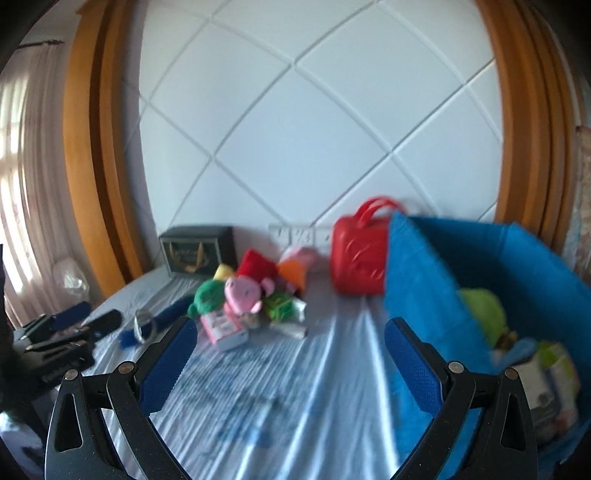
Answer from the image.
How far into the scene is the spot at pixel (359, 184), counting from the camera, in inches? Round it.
About 26 in.
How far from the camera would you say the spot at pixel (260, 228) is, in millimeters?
Roughly 792 mm from the viewpoint.
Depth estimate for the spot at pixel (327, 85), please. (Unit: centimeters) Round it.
54 cm from the camera.
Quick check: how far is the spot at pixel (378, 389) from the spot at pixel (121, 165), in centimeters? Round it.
About 112 cm.
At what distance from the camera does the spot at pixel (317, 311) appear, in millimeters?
About 623 mm.
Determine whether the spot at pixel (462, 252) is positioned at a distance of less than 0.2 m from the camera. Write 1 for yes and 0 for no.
0
